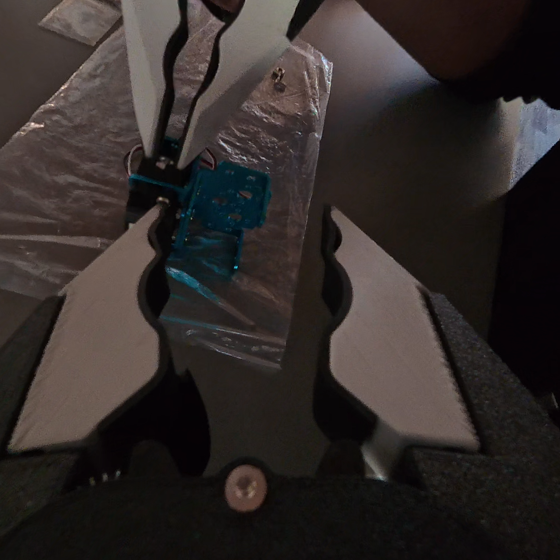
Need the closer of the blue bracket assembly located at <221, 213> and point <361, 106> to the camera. The blue bracket assembly located at <221, 213>, it seems.
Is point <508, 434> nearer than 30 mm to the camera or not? No
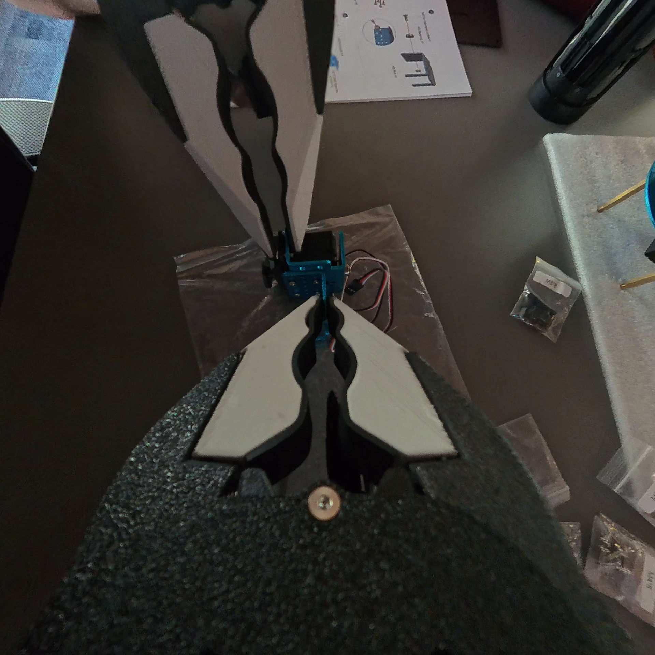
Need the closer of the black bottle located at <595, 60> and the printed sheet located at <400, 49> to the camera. The black bottle, it seems.
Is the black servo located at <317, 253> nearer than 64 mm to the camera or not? No
